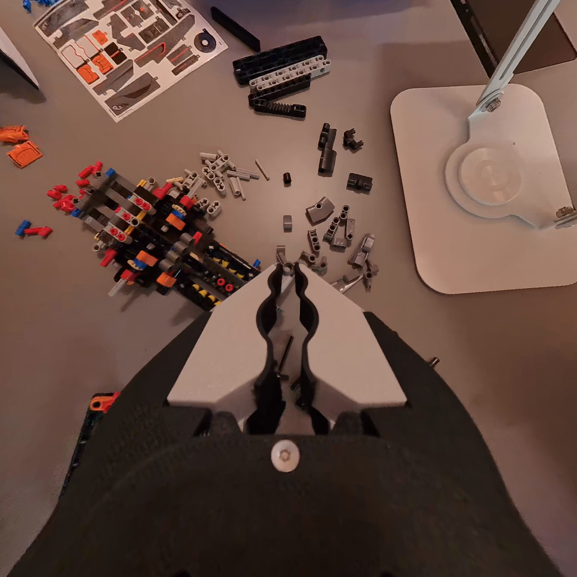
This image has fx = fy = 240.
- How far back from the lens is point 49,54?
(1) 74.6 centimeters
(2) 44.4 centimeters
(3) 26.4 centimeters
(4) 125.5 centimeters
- 3
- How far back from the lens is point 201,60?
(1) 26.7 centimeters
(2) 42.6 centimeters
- 1
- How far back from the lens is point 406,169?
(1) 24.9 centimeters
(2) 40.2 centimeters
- 1
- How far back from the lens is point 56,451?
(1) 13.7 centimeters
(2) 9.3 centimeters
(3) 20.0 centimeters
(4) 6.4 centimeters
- 3
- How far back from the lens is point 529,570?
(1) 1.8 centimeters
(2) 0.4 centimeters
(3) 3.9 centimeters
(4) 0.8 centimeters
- 3
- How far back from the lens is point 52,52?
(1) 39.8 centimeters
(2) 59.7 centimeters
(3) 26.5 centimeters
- 3
